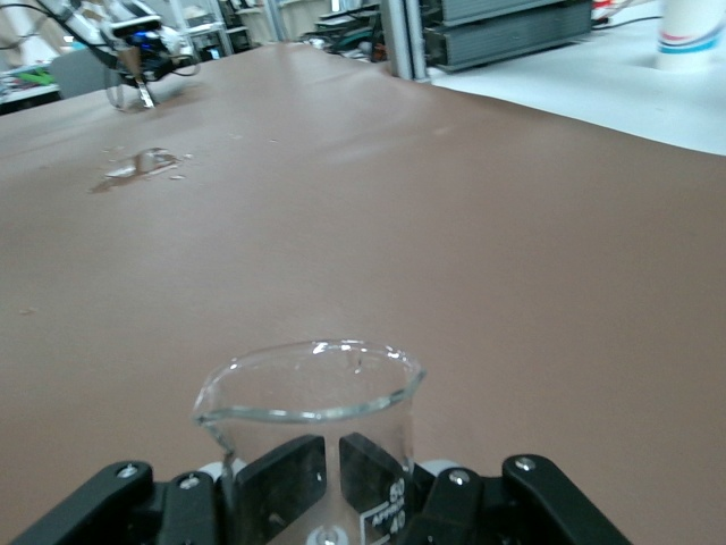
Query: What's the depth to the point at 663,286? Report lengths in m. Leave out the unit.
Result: 0.209
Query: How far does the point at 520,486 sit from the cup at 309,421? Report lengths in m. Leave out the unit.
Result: 0.066
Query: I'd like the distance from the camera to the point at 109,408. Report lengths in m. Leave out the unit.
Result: 0.216
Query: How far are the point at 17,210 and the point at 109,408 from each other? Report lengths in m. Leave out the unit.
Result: 0.443
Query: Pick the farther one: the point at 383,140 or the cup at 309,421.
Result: point at 383,140
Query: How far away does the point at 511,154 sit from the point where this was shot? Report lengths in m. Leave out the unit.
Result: 0.369
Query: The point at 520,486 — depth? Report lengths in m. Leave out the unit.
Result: 0.097
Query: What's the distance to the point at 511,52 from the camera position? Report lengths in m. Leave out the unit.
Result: 0.701
